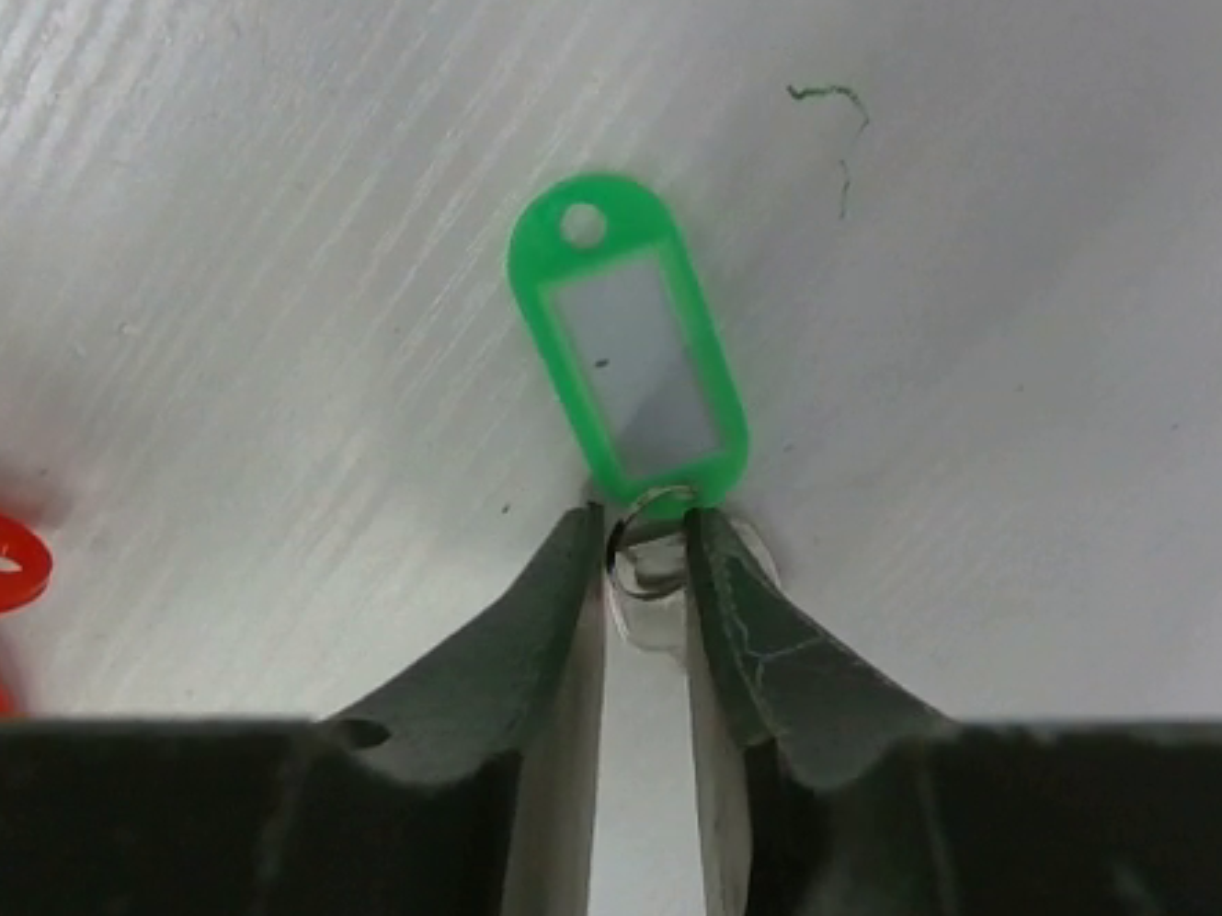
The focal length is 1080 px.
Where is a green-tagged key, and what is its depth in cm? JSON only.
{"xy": [608, 291], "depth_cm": 13.7}
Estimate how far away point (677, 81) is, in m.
0.13
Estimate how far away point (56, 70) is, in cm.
11.8
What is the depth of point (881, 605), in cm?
16.4
